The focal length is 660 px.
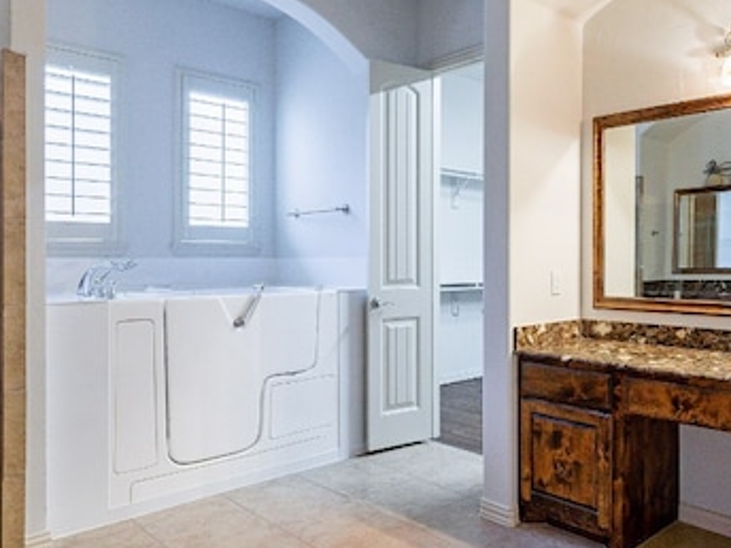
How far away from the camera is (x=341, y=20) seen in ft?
12.7

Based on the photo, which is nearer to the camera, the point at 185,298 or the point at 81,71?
the point at 185,298

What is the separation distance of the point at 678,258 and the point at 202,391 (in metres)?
2.35

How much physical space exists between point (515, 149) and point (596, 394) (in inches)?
43.3

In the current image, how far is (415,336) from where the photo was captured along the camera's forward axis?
13.6 ft

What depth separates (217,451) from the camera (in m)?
3.46

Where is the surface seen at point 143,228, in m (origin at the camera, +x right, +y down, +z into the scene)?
(-1.36, -0.29, 4.40)

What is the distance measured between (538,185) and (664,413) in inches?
45.8

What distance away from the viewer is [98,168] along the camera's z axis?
4259 millimetres

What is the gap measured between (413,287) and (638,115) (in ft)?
5.83

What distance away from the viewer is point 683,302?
2697 mm

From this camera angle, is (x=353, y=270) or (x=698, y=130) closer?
(x=698, y=130)

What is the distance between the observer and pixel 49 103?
13.5 ft

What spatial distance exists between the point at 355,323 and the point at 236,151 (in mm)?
1633

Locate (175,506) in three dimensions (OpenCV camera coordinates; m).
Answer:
(-0.88, 1.11, 3.30)

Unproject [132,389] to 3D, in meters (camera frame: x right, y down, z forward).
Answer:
(-1.03, 0.53, 3.19)

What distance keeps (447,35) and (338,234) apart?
55.8 inches

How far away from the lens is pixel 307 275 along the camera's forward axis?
4625 millimetres

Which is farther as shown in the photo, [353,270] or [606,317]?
[353,270]

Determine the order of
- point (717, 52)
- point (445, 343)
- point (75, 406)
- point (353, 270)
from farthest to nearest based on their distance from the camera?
point (445, 343) → point (353, 270) → point (75, 406) → point (717, 52)

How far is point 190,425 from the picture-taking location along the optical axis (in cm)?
336

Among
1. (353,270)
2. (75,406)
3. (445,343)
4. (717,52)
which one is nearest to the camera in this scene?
(717,52)

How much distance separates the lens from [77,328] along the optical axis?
3025 millimetres
